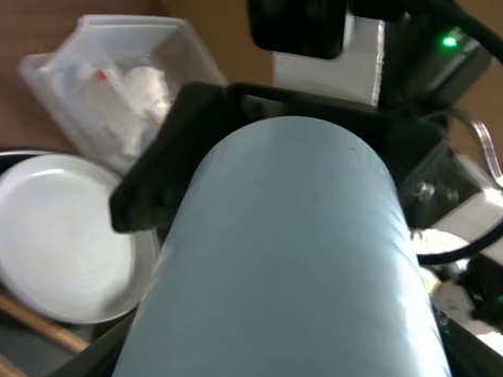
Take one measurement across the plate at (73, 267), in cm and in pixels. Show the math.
Actual size ~ 17.9 cm
Opposite edges: (19, 163), (113, 318)
Size in pixels = sqrt((113 - 19)**2 + (318 - 163)**2) = 181 px
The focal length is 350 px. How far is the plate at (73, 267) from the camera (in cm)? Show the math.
Depth = focal length * actual size / size in pixels = 350 * 17.9 / 181 = 34.6 cm
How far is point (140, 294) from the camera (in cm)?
40.6
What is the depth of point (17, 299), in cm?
29.9
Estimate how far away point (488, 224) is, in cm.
29.9
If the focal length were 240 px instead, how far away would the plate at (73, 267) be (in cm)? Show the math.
Depth = focal length * actual size / size in pixels = 240 * 17.9 / 181 = 23.7 cm
